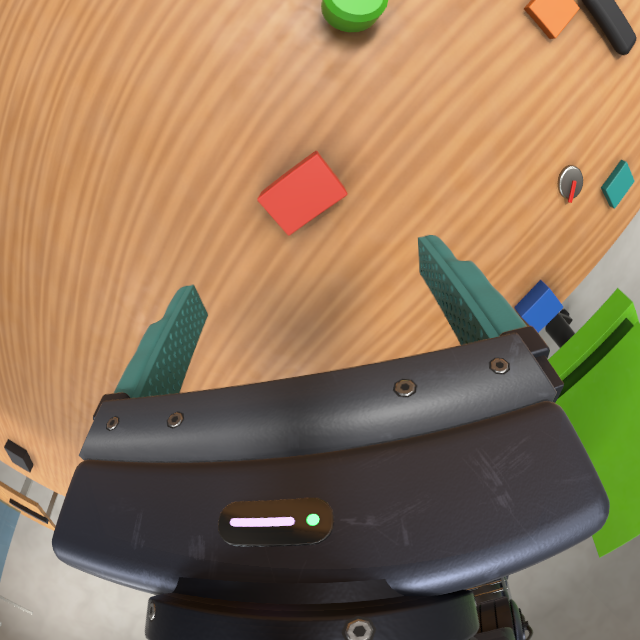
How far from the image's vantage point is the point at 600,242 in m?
0.38

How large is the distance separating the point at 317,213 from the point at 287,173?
54 mm

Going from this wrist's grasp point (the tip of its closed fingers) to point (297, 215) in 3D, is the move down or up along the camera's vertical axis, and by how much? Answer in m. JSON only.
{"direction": "up", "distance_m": 0.090}

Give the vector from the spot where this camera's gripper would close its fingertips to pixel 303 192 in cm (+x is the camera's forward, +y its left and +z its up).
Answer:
(15.9, 1.0, 11.1)

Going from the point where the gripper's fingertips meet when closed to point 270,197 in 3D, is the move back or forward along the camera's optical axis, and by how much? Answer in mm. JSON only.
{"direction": "forward", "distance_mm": 160}

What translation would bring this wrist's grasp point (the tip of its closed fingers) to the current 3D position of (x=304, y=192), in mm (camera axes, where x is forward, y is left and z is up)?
(159, 9, 111)

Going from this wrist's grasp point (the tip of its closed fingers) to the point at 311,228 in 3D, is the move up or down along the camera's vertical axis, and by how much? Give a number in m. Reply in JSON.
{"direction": "up", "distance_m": 0.089}

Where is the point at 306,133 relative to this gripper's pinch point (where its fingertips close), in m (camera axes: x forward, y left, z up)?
(0.149, 0.008, 0.179)

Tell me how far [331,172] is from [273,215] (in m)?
0.08

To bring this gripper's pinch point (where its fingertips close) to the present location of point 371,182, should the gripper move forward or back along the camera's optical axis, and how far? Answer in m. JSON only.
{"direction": "forward", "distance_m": 0.185}

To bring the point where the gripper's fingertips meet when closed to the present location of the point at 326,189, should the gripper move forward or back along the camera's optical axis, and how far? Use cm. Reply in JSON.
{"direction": "forward", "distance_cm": 15.7}

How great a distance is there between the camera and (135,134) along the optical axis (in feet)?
0.92

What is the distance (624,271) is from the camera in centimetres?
124.4

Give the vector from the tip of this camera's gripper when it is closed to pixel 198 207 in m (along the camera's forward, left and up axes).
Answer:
(0.193, 0.138, 0.114)

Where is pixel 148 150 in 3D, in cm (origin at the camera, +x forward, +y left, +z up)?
(29.5, 19.9, 19.7)

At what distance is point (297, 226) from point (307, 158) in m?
0.07

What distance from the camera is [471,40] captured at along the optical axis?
0.740 ft

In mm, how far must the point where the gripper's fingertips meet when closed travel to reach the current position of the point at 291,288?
271

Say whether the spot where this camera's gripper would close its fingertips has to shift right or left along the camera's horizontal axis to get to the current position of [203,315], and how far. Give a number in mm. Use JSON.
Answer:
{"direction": "left", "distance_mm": 53}

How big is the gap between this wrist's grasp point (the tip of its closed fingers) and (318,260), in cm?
25.1
